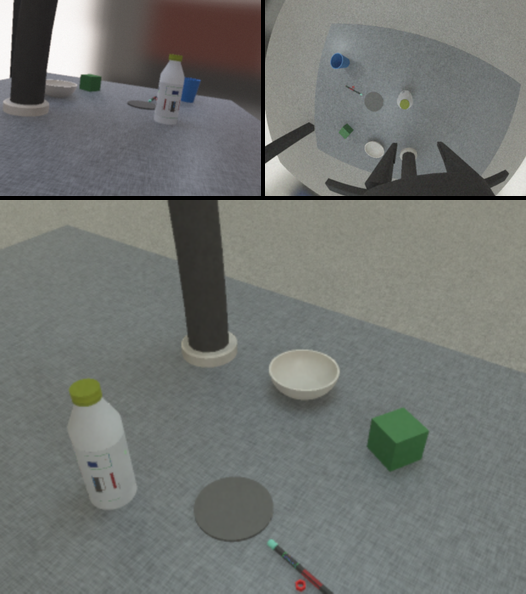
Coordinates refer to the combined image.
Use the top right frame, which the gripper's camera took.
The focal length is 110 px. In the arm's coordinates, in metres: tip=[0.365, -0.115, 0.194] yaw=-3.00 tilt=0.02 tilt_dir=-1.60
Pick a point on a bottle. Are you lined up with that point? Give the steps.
Bottle: pixel (405, 102)
Where the gripper would land: (410, 98)
Offset right in the picture ≈ -0.017 m
Offset up in the picture ≈ -0.007 m
Picture right, in the arm's axes = (cos(yaw), sin(yaw)) = (cos(-3.00), sin(-3.00)) = (-0.990, -0.141)
Picture up, in the arm's axes = (-sin(yaw), cos(yaw)) = (0.141, -0.990)
Move = offset right * picture right + offset up * picture up = -0.017 * (-0.990, -0.141) + (-0.007) * (0.141, -0.990) = (0.016, 0.009) m
New position = tip + move = (0.365, -0.115) + (0.016, 0.009) = (0.381, -0.106) m
Distance to move = sqrt(0.016^2 + 0.009^2) = 0.018 m
Lined up (within 0.02 m)? 0.018 < 0.02, so yes
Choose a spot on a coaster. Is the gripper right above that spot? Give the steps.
Coaster: pixel (373, 101)
Where the gripper would land: (410, 98)
Offset right in the picture ≈ -0.161 m
Offset up in the picture ≈ -0.039 m
Picture right, in the arm's axes = (cos(yaw), sin(yaw)) = (cos(-3.00), sin(-3.00)) = (-0.990, -0.141)
Picture up, in the arm's axes = (-sin(yaw), cos(yaw)) = (0.141, -0.990)
Move = offset right * picture right + offset up * picture up = -0.161 * (-0.990, -0.141) + (-0.039) * (0.141, -0.990) = (0.154, 0.061) m
New position = tip + move = (0.365, -0.115) + (0.154, 0.061) = (0.519, -0.054) m
Distance to move = sqrt(0.154^2 + 0.061^2) = 0.166 m
Lined up (within 0.02 m)? 0.166 >= 0.02, so no
